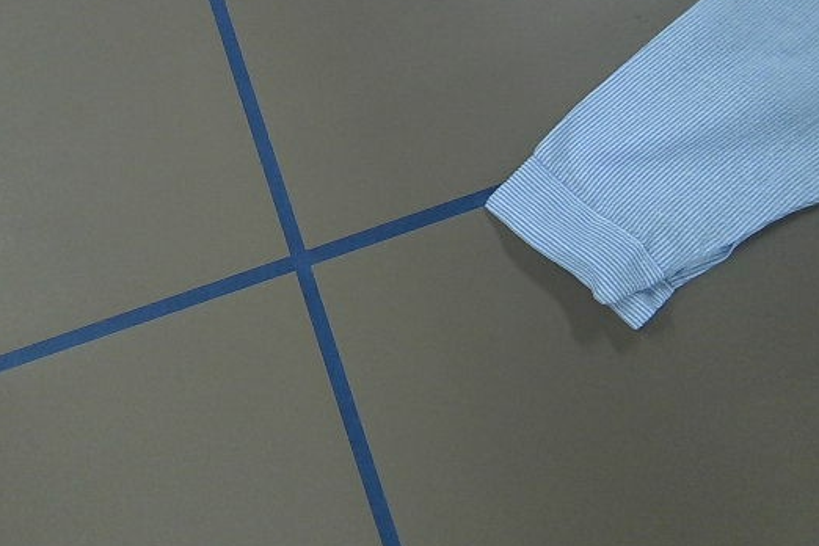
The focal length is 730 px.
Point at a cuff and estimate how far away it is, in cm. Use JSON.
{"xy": [534, 203], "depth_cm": 44.1}
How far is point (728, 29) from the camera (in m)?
0.468
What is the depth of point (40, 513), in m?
0.431
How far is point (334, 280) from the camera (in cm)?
44.9
